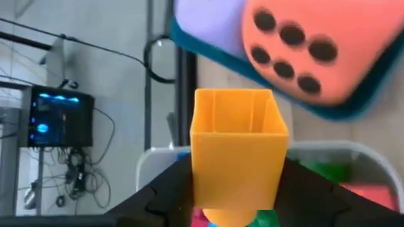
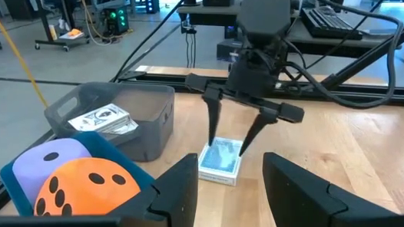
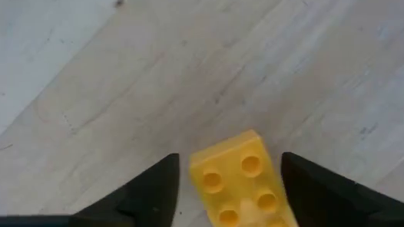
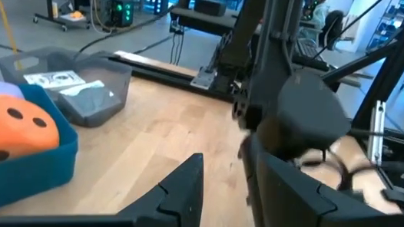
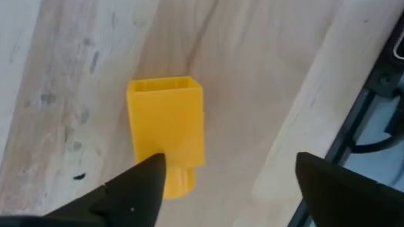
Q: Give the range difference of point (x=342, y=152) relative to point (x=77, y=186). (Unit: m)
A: The depth gap between point (x=77, y=186) and the farther point (x=342, y=152) is 0.04 metres.
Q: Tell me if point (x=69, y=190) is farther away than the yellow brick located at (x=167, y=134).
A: Yes.
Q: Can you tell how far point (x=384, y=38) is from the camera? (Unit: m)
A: Point (x=384, y=38) sits 0.15 metres from the camera.
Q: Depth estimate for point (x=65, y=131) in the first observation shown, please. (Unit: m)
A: Point (x=65, y=131) in the first observation shown sits 2.04 metres from the camera.
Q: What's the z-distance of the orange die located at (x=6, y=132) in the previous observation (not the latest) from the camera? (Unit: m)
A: Along the camera's viewing axis, the orange die located at (x=6, y=132) in the previous observation (not the latest) is 0.25 metres out.
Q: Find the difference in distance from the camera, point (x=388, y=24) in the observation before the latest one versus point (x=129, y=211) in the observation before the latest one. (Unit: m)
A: Taking point (x=129, y=211) in the observation before the latest one as the reference, point (x=388, y=24) in the observation before the latest one is farther away by 4.04 metres.
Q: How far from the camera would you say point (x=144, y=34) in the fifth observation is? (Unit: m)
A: Point (x=144, y=34) in the fifth observation appears at a camera distance of 0.12 metres.
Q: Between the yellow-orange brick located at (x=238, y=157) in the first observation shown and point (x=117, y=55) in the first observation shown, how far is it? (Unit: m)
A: The actual distance between point (x=117, y=55) in the first observation shown and the yellow-orange brick located at (x=238, y=157) in the first observation shown is close to 2.12 metres.
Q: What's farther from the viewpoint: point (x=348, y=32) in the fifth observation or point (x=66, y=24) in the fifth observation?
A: Of point (x=348, y=32) in the fifth observation and point (x=66, y=24) in the fifth observation, the one farther from the camera is point (x=348, y=32) in the fifth observation.
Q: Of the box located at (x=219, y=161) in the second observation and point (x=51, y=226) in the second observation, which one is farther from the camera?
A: Measured from the camera, the farther of point (x=51, y=226) in the second observation and the box located at (x=219, y=161) in the second observation is the box located at (x=219, y=161) in the second observation.
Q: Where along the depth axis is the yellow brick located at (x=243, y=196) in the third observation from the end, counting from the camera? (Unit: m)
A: The z-distance from the camera to the yellow brick located at (x=243, y=196) in the third observation from the end is 0.10 metres.
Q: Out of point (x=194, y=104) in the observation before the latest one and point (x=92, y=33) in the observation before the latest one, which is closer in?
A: Measured from the camera, the closer of point (x=194, y=104) in the observation before the latest one and point (x=92, y=33) in the observation before the latest one is point (x=194, y=104) in the observation before the latest one.
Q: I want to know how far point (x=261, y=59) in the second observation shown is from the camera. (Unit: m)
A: Point (x=261, y=59) in the second observation shown sits 0.33 metres from the camera.
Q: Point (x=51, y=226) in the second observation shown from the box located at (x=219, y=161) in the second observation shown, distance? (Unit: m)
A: Going straight from point (x=51, y=226) in the second observation shown to the box located at (x=219, y=161) in the second observation shown covers 0.38 metres.
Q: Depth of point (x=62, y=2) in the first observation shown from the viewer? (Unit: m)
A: From the lens, point (x=62, y=2) in the first observation shown is about 2.94 metres away.
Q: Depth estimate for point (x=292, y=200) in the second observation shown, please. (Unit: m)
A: Point (x=292, y=200) in the second observation shown has a depth from the camera of 0.08 metres.
